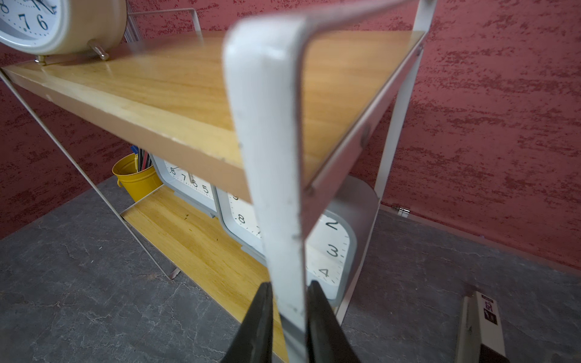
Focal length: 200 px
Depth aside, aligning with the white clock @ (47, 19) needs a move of 15.8cm left and 11.5cm up.
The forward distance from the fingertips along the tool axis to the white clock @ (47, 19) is 9.7cm.
